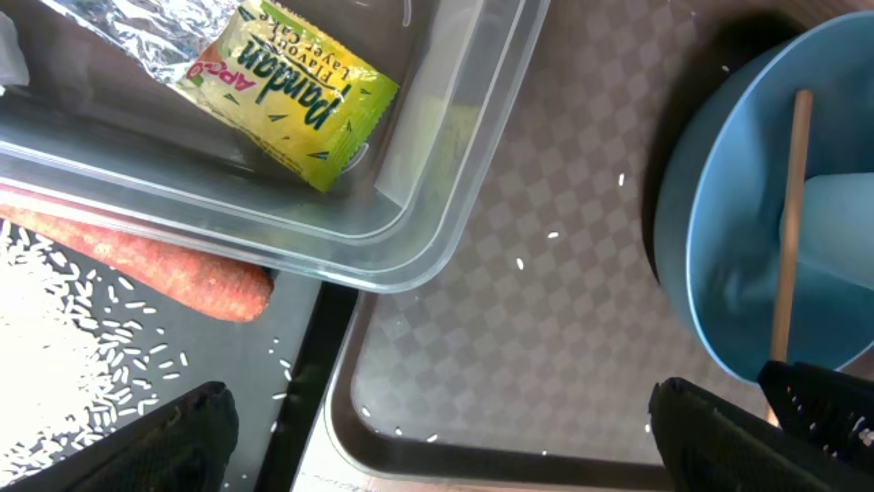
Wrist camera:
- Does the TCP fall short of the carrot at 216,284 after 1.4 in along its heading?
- yes
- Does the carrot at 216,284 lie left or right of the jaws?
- left
